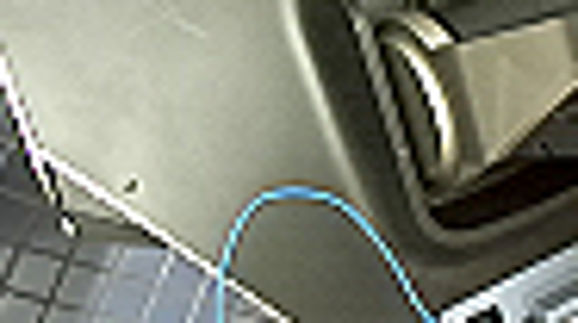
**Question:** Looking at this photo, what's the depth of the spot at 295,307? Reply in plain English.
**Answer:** The range from the camera to the spot at 295,307 is 15.3 inches.

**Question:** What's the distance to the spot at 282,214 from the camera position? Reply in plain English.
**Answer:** In this image, the depth of the spot at 282,214 is roughly 15.3 inches.

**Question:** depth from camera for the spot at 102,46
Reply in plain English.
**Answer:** The depth of the spot at 102,46 is 14.7 inches.

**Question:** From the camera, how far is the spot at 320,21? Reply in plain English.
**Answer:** In camera coordinates, the spot at 320,21 has a depth of 15.1 inches.

